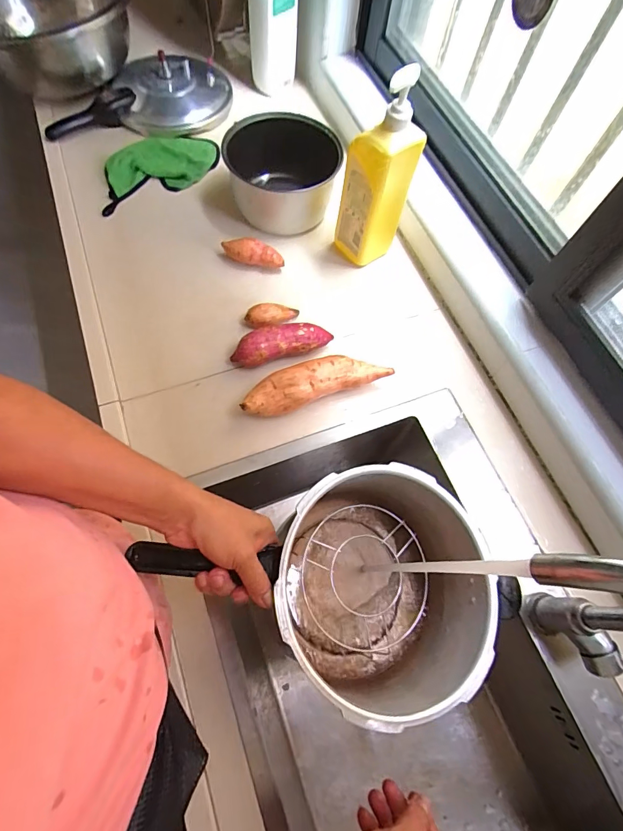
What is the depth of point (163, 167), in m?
0.772
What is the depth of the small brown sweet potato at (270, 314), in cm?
66.0
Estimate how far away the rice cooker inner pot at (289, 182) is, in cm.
74.1
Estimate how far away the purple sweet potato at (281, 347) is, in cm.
63.2
